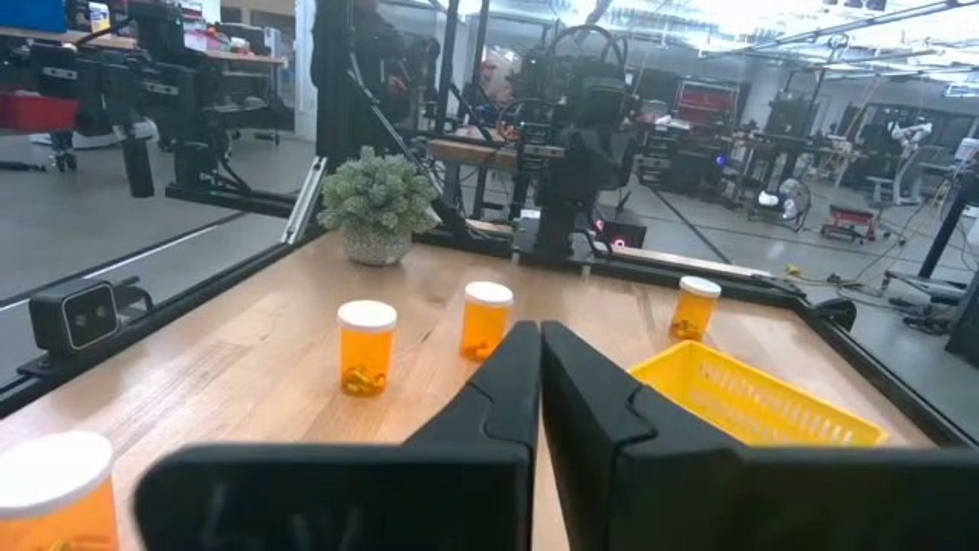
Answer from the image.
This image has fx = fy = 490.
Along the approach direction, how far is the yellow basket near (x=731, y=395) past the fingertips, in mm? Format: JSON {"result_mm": 257}
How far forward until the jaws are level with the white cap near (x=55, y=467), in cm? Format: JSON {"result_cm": 6.9}
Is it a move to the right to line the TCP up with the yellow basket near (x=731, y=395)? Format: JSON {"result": true}
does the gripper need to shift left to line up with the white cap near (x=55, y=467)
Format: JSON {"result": true}
